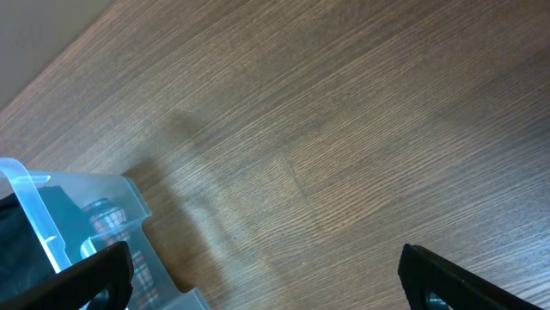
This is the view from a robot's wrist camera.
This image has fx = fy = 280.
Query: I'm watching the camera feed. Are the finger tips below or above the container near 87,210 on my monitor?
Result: Below.
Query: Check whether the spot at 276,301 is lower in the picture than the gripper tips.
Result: Yes.
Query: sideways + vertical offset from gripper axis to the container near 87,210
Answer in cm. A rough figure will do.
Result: Left by 19 cm, down by 10 cm.
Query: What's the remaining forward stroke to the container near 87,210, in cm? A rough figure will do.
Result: 16 cm.
